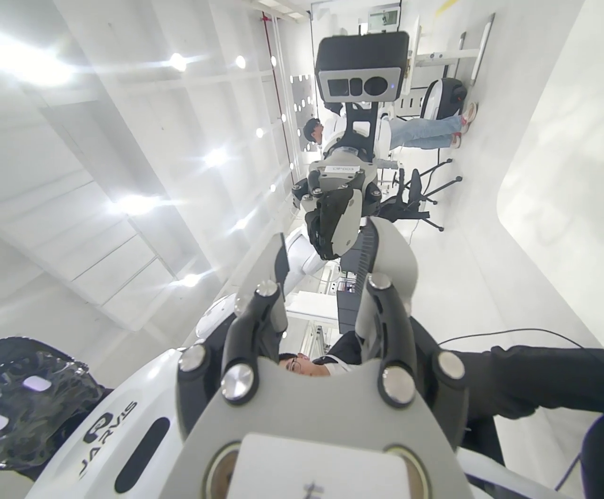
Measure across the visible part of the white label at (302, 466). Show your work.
Actual size ≈ 3.5 cm
Edge pixels: (236, 466), (405, 466)
Apparent size = 405 − 236 = 169 px
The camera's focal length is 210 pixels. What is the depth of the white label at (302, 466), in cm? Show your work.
Depth = focal length × actual size / apparent size = 210 × 3.5 / 169 = 4.3 cm
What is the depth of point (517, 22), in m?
1.458
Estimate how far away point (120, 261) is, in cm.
305.3
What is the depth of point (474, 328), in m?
1.663
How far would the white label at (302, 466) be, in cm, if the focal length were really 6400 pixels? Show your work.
Depth = focal length × actual size / apparent size = 6400 × 3.5 / 169 = 132.5 cm
